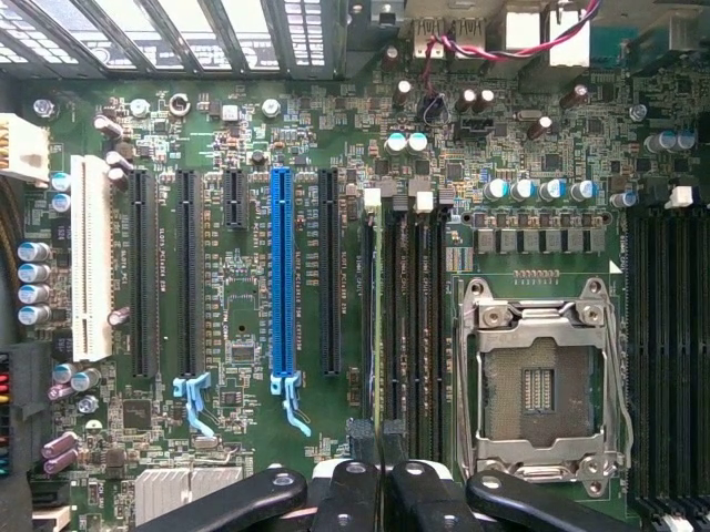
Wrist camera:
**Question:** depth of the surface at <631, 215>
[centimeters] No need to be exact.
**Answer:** 20cm

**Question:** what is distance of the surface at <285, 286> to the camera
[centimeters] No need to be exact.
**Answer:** 19cm

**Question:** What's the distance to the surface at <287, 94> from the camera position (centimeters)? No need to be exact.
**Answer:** 20cm

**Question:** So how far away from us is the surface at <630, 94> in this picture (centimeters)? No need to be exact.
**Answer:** 21cm

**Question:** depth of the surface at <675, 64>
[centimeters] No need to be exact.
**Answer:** 21cm

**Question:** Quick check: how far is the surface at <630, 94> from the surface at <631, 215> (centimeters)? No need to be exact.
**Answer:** 6cm

